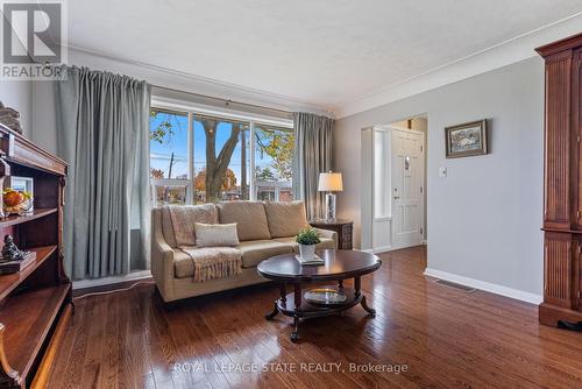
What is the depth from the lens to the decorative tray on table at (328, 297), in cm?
243.6
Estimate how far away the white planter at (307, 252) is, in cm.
240.8
